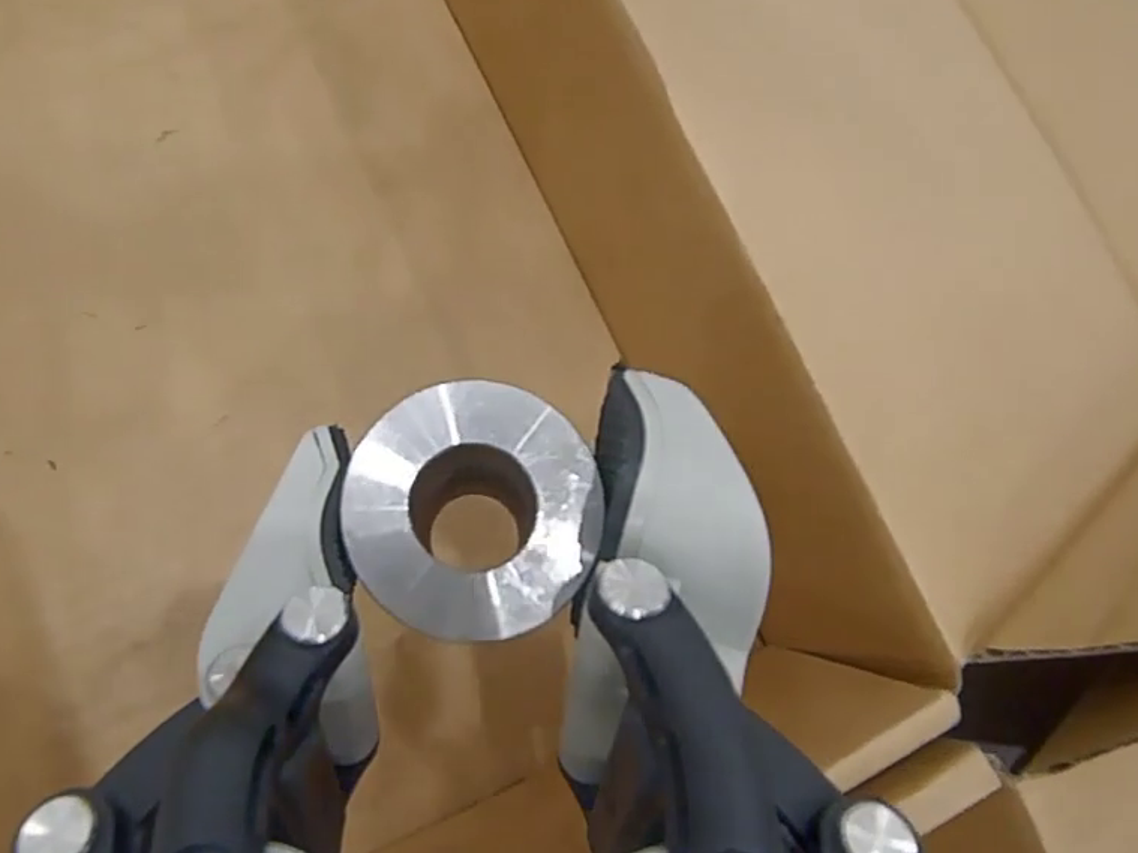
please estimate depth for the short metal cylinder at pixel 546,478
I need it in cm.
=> 11.0cm
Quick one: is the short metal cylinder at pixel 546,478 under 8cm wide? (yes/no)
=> Yes
